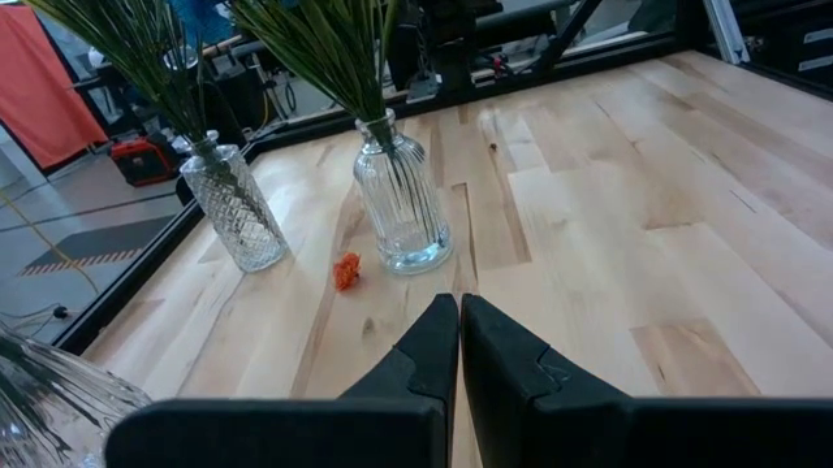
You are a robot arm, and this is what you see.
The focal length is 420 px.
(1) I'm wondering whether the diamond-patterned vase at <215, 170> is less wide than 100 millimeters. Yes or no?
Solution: yes
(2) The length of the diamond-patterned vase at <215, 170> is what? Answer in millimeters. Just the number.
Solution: 130
